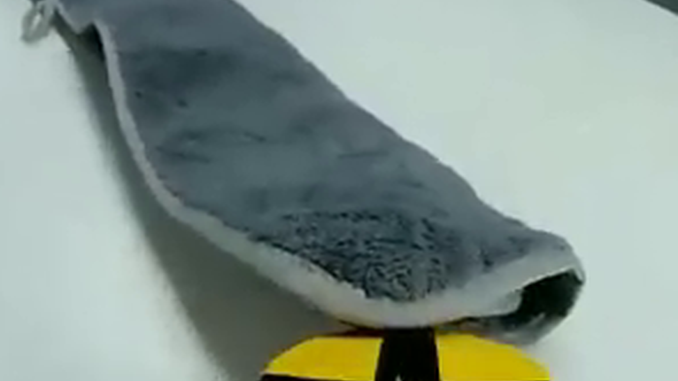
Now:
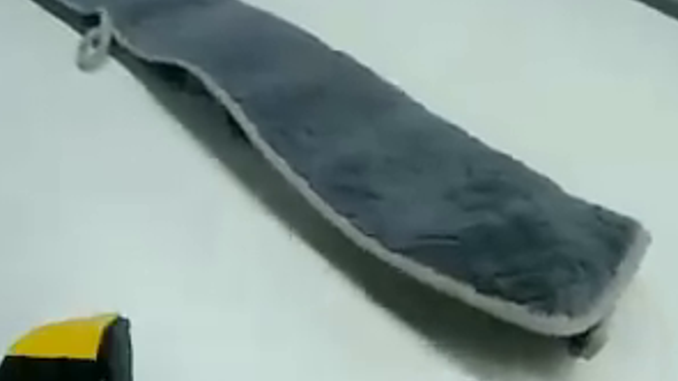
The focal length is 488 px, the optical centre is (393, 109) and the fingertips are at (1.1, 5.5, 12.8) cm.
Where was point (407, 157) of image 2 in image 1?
[278, 133]
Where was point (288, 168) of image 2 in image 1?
[134, 131]
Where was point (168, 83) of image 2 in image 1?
[93, 56]
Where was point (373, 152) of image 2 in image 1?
[240, 126]
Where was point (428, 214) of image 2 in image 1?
[259, 184]
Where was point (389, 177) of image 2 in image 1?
[230, 144]
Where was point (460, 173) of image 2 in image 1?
[332, 154]
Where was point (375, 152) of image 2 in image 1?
[243, 126]
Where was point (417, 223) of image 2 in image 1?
[237, 190]
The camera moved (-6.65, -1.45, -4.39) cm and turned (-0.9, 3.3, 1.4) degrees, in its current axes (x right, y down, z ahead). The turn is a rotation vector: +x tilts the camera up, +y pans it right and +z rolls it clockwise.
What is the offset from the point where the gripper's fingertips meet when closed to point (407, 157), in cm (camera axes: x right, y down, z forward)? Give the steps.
Match in image 1: (278, 133)
Lens distortion: small
Corrected for the turn = (278, 133) rotated by (0.9, -3.3, -1.4) degrees = (249, 129)
Parallax in x = 249 − 407 = -158 px
Pixels from centre = 249 − 393 = -144 px
Depth = (focal length × move right − pixels from centre × move ahead) / parallax = (488 × (-6.65) − (-144) × (-4.39)) / (-158) = (-3245.2 − 632.16) / (-158) = -3877.36 / (-158) = 24.5 cm
Right of the camera = (x − centre x) × depth / focal length = (407 − 393) × 24.5 / 488 = 0.7 cm
Down from the camera = (y − centre y) × depth / focal length = (157 − 109) × 24.5 / 488 = 2.4 cm
From the fingertips = (right, down, depth) − fingertips = (0.7, 2.4, 24.5) − (1.1, 5.5, 12.8) = (-0.4, -3.1, 11.7) cm
Between the fingers? no
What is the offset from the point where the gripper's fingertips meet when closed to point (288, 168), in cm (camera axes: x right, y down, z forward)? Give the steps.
Match in image 1: (134, 131)
Lens distortion: too large to triangulate
Depth ≈ 23.5 cm
Right of the camera ≈ -5.2 cm
Down from the camera ≈ 2.9 cm
From the fingertips = (right, down, depth) − fingertips = (-5.2, 2.9, 23.5) − (1.1, 5.5, 12.8) = (-6.3, -2.6, 10.7) cm
Between the fingers? no
